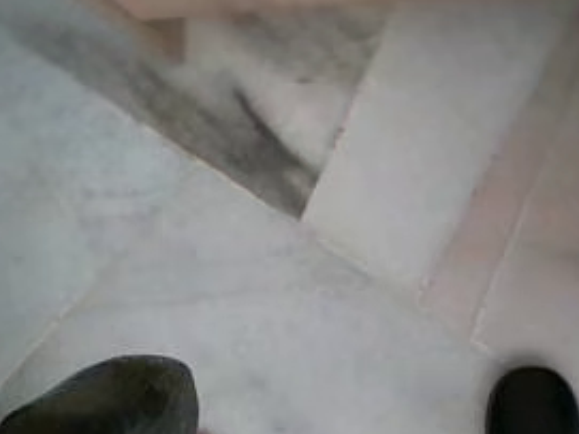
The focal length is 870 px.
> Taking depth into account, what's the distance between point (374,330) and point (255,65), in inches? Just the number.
9.0
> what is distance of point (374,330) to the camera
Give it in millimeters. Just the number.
660
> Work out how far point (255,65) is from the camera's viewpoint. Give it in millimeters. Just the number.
707
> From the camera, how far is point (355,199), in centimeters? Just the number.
67.7
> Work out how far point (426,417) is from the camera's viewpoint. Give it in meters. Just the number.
0.642
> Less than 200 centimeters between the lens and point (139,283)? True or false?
True.
